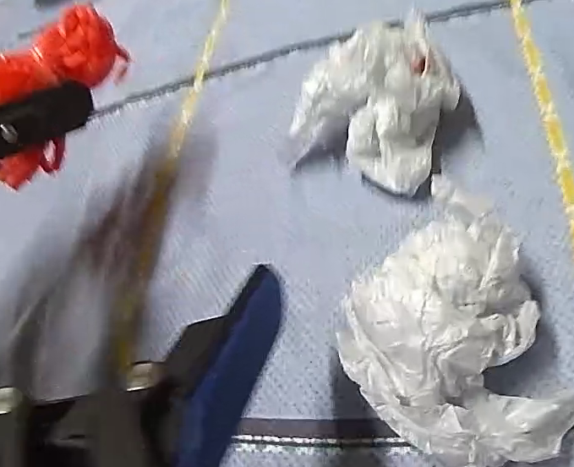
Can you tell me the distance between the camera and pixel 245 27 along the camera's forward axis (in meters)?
0.261

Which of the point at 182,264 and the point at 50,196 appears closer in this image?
the point at 182,264

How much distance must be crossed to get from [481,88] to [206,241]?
116 millimetres

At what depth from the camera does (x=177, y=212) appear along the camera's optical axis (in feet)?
0.690

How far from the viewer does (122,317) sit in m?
0.195

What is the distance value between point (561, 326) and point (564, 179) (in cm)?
4.7

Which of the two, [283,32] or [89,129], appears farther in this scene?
[89,129]

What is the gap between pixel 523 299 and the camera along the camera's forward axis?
0.114 m

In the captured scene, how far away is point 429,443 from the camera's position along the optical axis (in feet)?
0.344

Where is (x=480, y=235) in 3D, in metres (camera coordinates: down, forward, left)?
(0.001, 0.112, -0.043)

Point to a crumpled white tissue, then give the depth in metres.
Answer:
(446,365), 0.105 metres

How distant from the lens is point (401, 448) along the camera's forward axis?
12.8 cm

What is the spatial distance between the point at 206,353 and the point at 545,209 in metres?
0.105

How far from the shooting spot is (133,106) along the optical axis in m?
0.269

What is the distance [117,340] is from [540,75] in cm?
18.5

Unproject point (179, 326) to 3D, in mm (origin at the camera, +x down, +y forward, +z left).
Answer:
(33, 180, 39)

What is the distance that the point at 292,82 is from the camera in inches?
8.65

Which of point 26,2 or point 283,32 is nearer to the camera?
point 283,32
